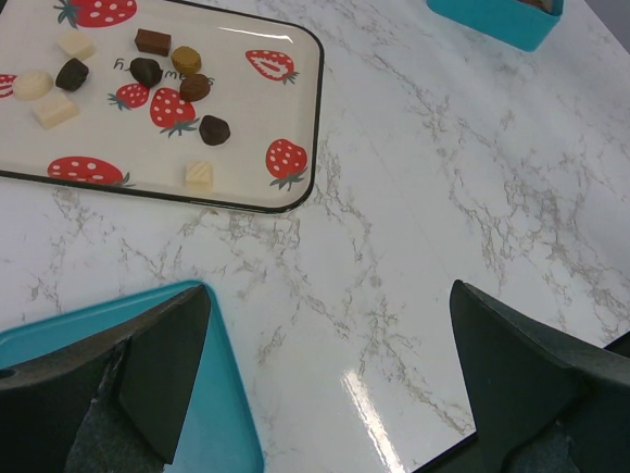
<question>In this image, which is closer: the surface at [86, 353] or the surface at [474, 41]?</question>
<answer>the surface at [86, 353]</answer>
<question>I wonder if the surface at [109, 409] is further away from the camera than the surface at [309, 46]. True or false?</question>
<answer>false</answer>
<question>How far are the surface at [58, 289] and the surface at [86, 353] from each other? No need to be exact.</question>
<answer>~13 inches</answer>
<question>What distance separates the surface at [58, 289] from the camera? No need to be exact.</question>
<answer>~15 inches</answer>
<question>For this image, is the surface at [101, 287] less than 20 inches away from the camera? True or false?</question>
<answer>true</answer>
